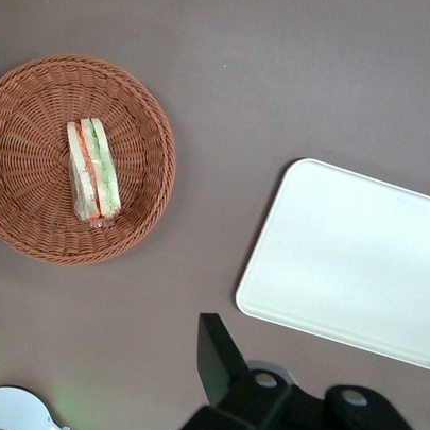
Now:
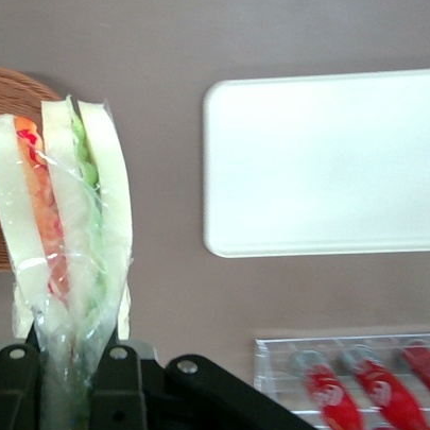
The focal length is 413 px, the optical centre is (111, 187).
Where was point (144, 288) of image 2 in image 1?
[159, 318]
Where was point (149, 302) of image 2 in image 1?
[158, 332]
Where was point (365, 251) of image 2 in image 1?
[367, 349]
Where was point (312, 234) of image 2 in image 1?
[329, 318]
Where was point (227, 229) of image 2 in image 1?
[257, 289]
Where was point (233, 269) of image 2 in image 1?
[247, 327]
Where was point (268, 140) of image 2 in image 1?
[324, 222]
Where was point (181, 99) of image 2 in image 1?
[264, 157]
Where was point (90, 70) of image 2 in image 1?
[194, 100]
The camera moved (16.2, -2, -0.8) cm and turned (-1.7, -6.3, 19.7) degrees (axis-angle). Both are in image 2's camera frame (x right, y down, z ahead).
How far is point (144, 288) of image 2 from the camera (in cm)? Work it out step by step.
Same point in image 1: (159, 318)
Lens distortion: small
With the camera's turn undone = (159, 318) rotated by (1.7, 6.3, -19.7) degrees = (245, 276)
Parallax in x = 245 − 144 = 101 px
Pixels from centre = 245 − 111 = 134 px
Depth = (focal length × move right − pixels from centre × move ahead) ÷ parallax = (413 × 16.2 − 134 × (-0.8)) ÷ 101 = (6690.6 − (-107.2)) ÷ 101 = 6797.8 ÷ 101 = 67.3 cm
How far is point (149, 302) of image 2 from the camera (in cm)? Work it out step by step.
Same point in image 1: (158, 332)
Lens distortion: small
With the camera's turn undone = (158, 332) rotated by (1.7, 6.3, -19.7) degrees = (248, 290)
Parallax in x = 248 − 149 = 99 px
Pixels from centre = 248 − 111 = 137 px
Depth = (focal length × move right − pixels from centre × move ahead) ÷ parallax = (413 × 16.2 − 137 × (-0.8)) ÷ 99 = (6690.6 − (-109.6)) ÷ 99 = 6800.2 ÷ 99 = 68.7 cm
